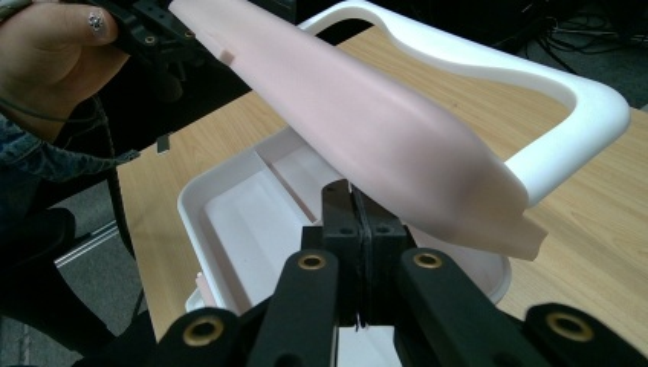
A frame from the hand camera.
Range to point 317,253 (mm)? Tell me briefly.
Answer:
74 mm.
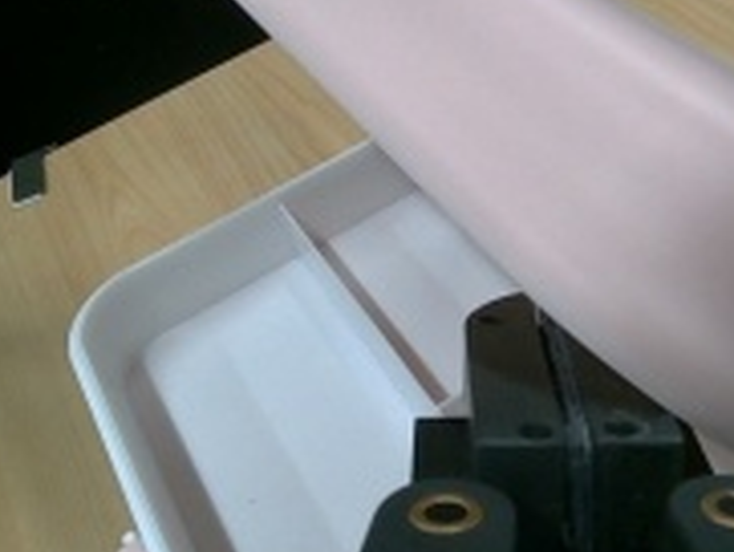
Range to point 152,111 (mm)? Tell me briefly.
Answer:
595 mm.
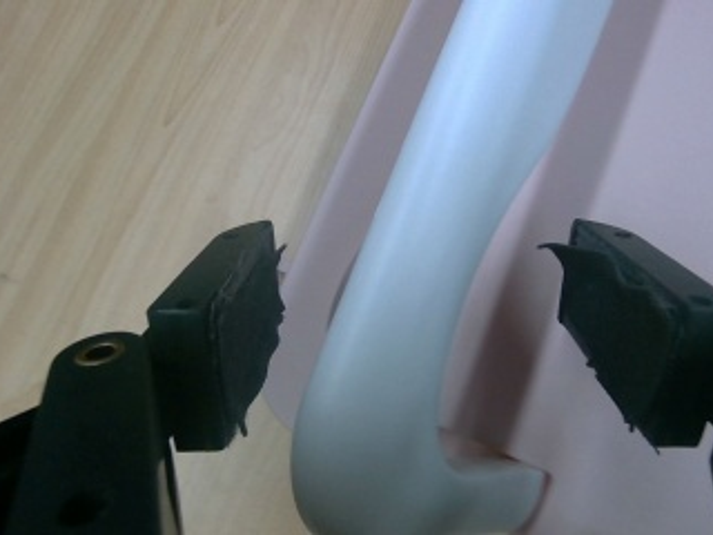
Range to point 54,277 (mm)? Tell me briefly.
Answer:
309 mm.
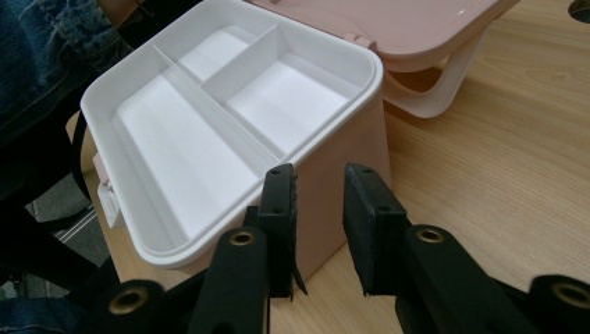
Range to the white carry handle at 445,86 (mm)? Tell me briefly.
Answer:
231 mm.
